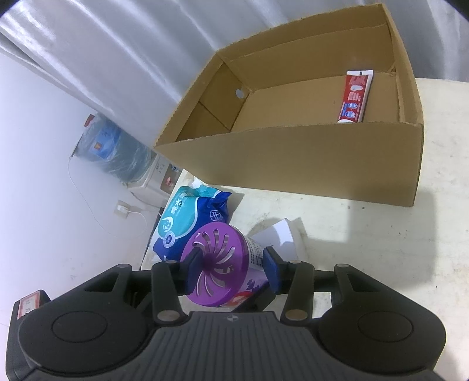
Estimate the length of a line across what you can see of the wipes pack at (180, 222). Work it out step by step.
Actual span: about 12.5 cm
Edges: (150, 247), (220, 190)
Span in pixels = sqrt((220 - 150)^2 + (247 - 190)^2) = 90 px
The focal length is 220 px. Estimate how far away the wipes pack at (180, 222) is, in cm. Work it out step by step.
Distance = focal length * actual span / span in pixels = 220 * 12.5 / 90 = 30.6 cm
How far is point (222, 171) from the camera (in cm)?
29.0
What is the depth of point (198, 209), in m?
0.28
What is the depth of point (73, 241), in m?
0.92
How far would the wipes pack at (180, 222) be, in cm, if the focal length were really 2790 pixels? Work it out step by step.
Distance = focal length * actual span / span in pixels = 2790 * 12.5 / 90 = 387.5 cm
